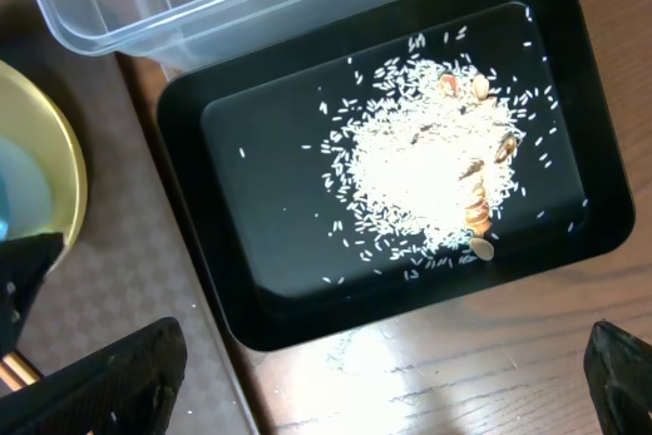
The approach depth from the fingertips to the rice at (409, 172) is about 0.204 m.
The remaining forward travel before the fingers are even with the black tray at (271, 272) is 0.184 m.
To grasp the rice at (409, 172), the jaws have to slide right.
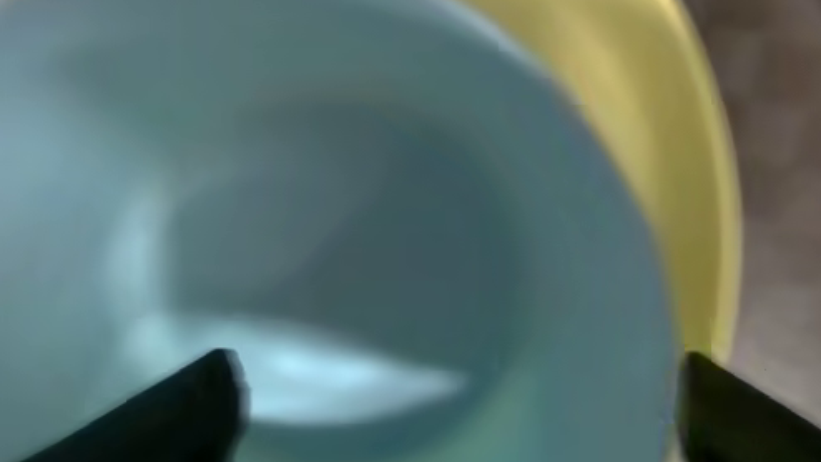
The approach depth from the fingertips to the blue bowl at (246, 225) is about 0.032 m.
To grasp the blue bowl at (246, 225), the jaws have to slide left.
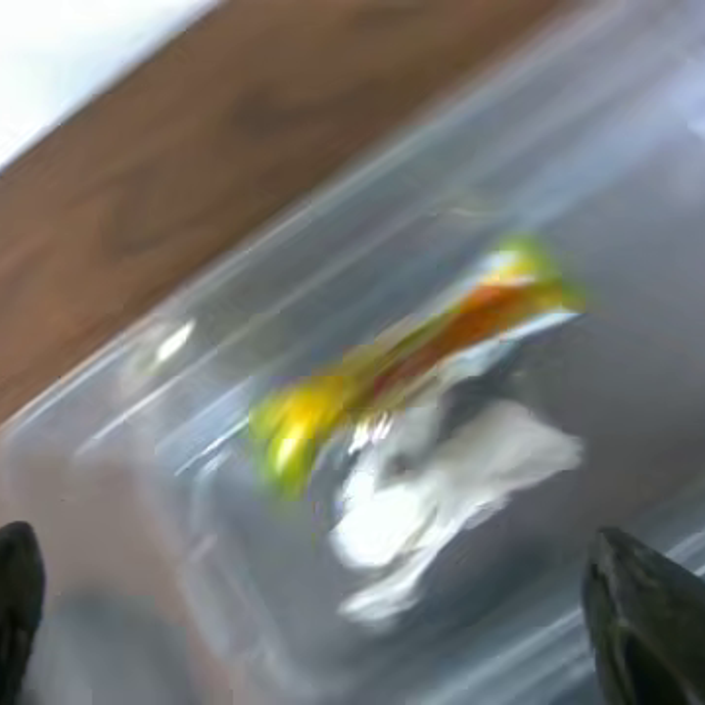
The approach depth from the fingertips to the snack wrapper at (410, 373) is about 0.143 m.
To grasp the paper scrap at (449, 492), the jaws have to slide right.
